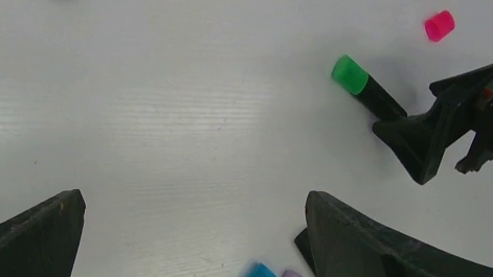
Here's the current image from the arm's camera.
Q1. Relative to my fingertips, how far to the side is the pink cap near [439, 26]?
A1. right by 26.3cm

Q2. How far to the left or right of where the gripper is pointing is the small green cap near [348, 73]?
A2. right by 14.1cm

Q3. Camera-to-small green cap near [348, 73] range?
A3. around 39.7cm

